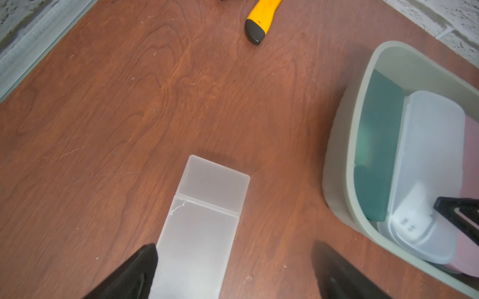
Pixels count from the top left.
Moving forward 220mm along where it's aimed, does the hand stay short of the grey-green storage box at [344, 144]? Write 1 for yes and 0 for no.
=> 0
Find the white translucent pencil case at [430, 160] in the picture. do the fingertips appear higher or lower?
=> lower
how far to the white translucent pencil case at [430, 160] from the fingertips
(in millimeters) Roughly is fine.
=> 328
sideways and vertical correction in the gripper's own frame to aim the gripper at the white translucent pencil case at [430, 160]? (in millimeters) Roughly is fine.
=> right 288, then down 33
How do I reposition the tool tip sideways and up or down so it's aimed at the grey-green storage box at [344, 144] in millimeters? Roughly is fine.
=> right 118, then up 13
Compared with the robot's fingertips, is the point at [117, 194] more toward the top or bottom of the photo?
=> top
